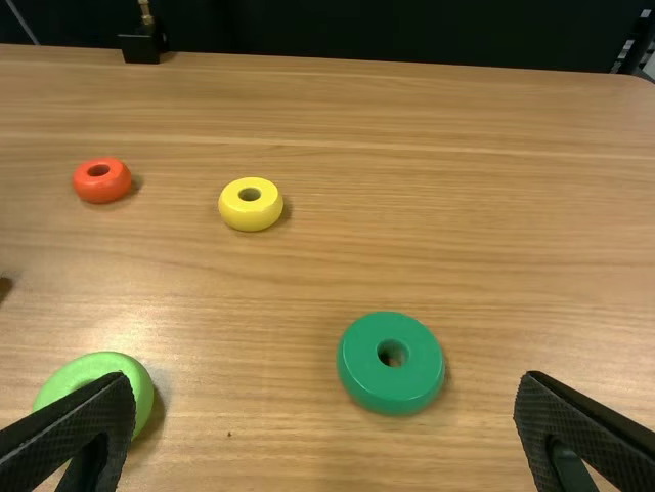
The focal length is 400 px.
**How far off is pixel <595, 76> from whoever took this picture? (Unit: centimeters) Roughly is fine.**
54

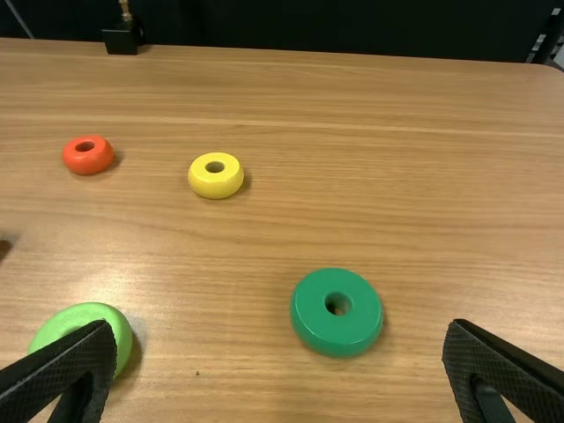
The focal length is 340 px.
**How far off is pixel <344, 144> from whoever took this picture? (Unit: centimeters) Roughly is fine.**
37

